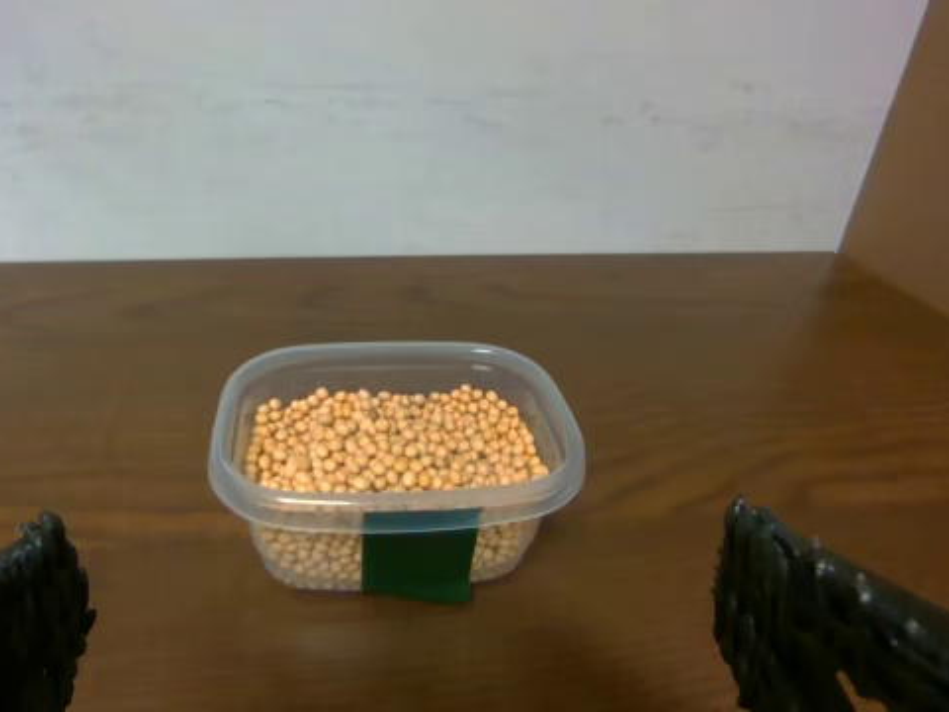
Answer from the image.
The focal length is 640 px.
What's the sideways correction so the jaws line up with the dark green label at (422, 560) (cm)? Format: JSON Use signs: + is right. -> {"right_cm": 1.5}
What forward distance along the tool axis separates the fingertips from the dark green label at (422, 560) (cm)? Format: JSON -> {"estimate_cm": 13.9}
